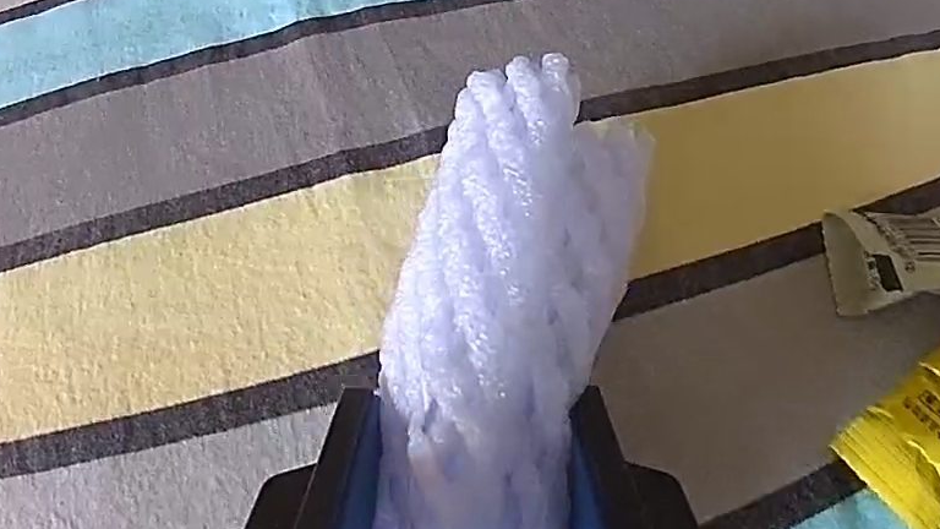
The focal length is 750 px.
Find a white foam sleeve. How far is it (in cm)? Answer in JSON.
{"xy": [514, 272], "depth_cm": 11.0}
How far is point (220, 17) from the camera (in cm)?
20.3
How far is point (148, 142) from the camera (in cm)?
17.4
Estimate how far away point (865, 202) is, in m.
0.168
